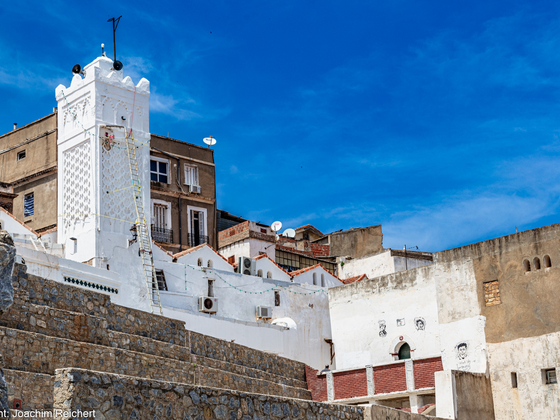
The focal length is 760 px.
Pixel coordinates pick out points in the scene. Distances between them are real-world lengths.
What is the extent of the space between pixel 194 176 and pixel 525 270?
16160mm

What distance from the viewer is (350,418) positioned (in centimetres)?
1036

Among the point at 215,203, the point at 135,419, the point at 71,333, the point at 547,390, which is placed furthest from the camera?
the point at 215,203

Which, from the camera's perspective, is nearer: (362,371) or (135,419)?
(135,419)

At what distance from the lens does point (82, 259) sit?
2305 cm

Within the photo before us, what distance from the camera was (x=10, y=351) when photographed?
11.3 metres

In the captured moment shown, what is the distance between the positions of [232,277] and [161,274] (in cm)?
309

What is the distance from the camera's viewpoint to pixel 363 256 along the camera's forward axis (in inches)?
1547

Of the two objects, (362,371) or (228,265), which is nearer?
(362,371)

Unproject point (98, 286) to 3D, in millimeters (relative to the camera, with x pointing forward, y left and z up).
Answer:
(20386, 4918, -2061)

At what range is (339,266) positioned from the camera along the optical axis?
125ft

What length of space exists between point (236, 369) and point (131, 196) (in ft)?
26.9

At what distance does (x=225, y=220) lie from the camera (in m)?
39.7

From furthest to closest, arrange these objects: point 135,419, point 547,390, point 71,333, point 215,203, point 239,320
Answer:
point 215,203 → point 239,320 → point 547,390 → point 71,333 → point 135,419

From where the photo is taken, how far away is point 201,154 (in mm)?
34287

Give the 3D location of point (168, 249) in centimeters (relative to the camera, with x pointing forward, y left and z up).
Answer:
(3103, 457, -164)

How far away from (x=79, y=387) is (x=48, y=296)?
289 inches

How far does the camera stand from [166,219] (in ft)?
104

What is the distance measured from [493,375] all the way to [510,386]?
681 mm

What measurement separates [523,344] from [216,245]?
1546 cm

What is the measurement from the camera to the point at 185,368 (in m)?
15.8

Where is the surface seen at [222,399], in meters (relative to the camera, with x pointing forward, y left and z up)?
(7.81, 0.59, -1.96)

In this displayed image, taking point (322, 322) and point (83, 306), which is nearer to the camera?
point (83, 306)
